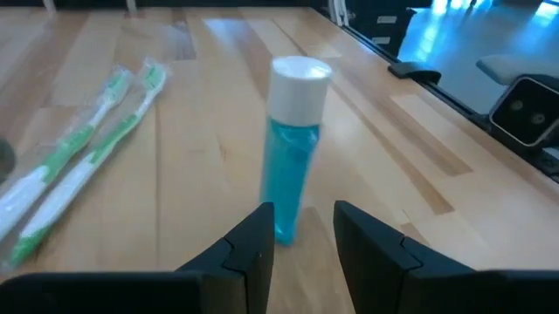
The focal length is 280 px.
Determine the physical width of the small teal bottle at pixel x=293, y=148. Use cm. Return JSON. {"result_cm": 2.1}
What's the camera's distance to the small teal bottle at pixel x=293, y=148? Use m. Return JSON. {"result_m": 0.112}
